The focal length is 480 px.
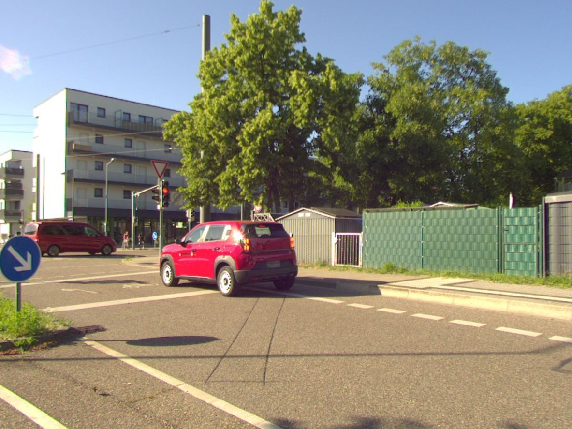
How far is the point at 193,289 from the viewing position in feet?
35.0

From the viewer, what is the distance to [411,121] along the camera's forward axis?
82.8 ft

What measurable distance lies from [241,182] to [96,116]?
3781 cm

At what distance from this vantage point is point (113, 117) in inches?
2142

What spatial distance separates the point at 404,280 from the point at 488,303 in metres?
2.41

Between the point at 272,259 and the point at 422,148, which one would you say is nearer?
the point at 272,259

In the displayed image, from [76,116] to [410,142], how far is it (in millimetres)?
40310

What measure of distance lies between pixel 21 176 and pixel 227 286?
70.7 m

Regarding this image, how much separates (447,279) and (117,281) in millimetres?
8420

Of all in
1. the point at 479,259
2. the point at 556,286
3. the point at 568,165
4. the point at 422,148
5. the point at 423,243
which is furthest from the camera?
the point at 568,165

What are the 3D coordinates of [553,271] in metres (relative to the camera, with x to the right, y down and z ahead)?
(6.01, 1.23, 10.75)

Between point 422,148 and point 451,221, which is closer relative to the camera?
point 451,221

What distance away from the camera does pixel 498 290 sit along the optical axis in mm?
8840

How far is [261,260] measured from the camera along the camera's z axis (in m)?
10.0

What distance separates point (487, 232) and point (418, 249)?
1926mm

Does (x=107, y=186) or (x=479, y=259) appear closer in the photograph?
(x=479, y=259)

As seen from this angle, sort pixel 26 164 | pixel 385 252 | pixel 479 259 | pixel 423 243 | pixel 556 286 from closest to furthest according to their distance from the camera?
1. pixel 556 286
2. pixel 479 259
3. pixel 423 243
4. pixel 385 252
5. pixel 26 164

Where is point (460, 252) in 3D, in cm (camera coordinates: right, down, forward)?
(445, 95, 1226)

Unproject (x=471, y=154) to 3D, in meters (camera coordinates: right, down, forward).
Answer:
(11.45, -3.58, 29.74)

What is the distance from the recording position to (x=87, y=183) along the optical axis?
1993 inches

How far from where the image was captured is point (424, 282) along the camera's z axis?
1010 cm

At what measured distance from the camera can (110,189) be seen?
53891 millimetres

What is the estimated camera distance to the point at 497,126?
92.2 ft
